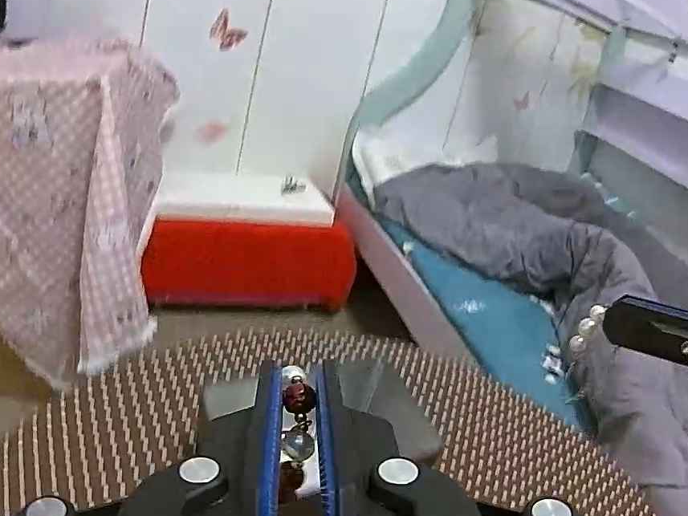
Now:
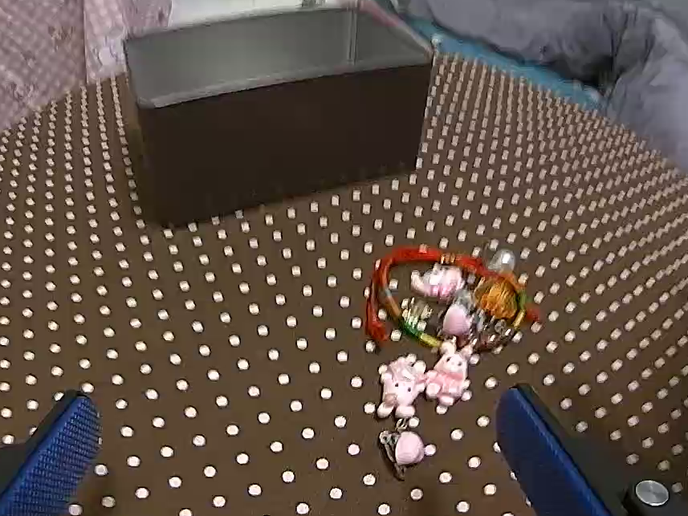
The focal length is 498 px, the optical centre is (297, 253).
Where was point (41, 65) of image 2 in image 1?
[38, 231]
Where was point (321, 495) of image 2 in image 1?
out of view
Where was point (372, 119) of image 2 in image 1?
hidden
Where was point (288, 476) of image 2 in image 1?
out of view
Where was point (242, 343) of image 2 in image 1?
out of view
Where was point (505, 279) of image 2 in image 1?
out of view
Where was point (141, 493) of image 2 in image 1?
out of view
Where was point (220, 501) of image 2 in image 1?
out of view
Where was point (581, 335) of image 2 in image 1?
out of view
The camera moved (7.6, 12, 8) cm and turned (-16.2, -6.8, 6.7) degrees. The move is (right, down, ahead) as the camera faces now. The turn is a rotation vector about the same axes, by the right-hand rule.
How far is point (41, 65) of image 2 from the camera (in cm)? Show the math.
Match in image 1: (38, 231)
Lens distortion: too large to triangulate
Depth by eye ≈ 81.9 cm
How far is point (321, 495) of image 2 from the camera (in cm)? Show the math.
Match in image 1: out of view, so can't triangulate
Depth by eye ≈ 14.3 cm
